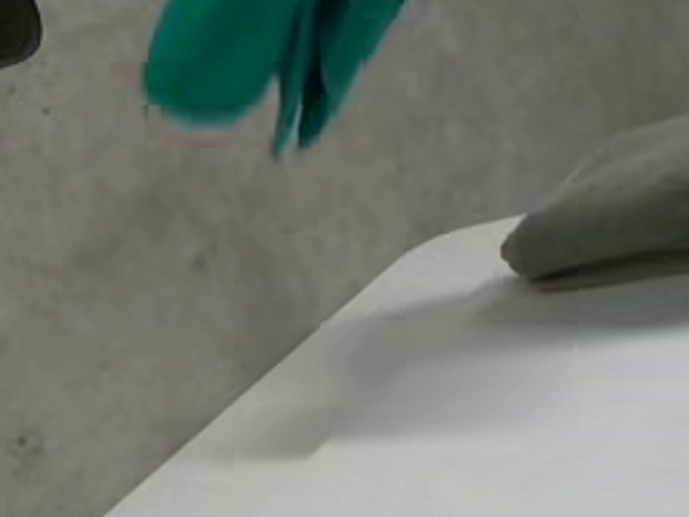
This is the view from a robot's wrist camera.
The spot at pixel column 335, row 214 sits 95.7 cm from the camera.
The spot at pixel column 44, row 327 sits 74.7 cm from the camera.
The spot at pixel column 55, row 354 sits 75.0 cm from the camera.
The spot at pixel column 141, row 426 sits 78.5 cm from the camera.
The spot at pixel column 501, row 152 sits 114.2 cm from the camera.
